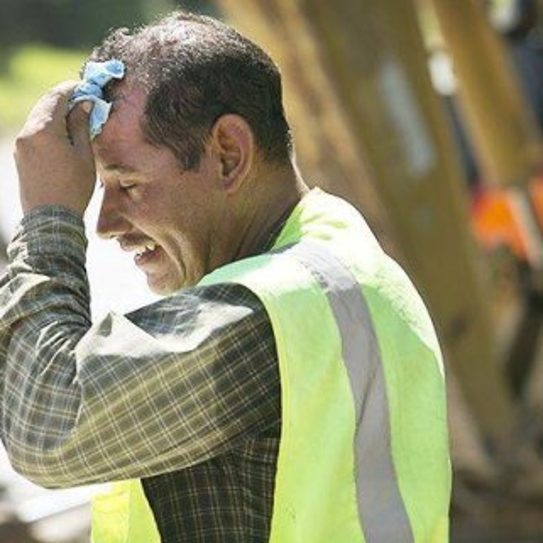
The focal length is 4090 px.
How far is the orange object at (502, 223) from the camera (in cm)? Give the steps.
Endpoints: (500, 189), (521, 257)
True size ≈ 30.0 cm
Size in the image = sqrt((521 - 500)^2 + (257 - 189)^2) = 71 px
Distance from the camera = focal length * true size / size in the image = 4090 * 30.0 / 71 = 1728.2 cm
